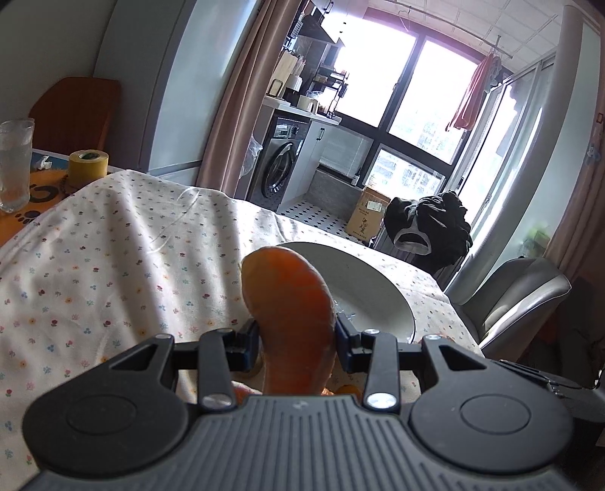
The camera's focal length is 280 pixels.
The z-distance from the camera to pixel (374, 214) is 244cm.
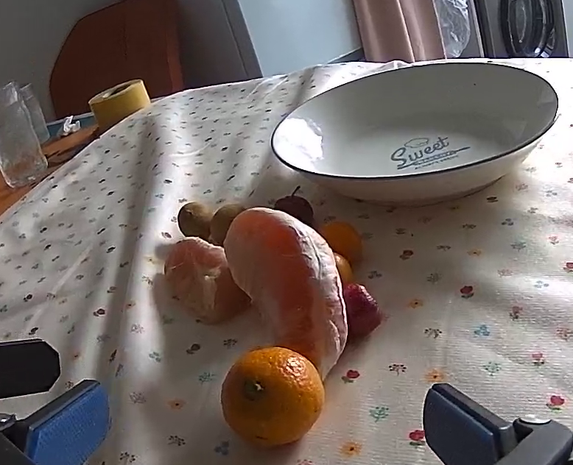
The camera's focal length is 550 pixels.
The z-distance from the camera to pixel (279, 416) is 20cm.
